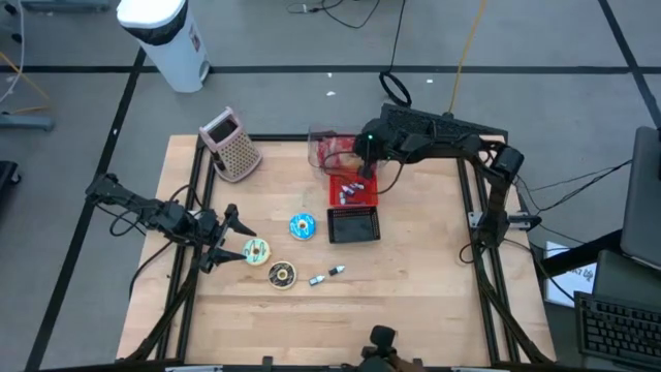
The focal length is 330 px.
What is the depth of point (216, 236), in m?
0.82
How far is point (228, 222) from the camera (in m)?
0.85
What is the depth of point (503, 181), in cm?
70.9
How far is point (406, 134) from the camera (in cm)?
91.4
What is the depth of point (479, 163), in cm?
72.3
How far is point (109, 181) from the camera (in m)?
0.88
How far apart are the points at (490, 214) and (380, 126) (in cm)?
37.3
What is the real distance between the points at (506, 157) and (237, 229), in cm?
67.3
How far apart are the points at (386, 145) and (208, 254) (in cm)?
54.0
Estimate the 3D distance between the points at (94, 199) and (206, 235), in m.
0.38
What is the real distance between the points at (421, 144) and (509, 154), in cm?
20.7
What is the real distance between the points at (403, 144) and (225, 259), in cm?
54.8
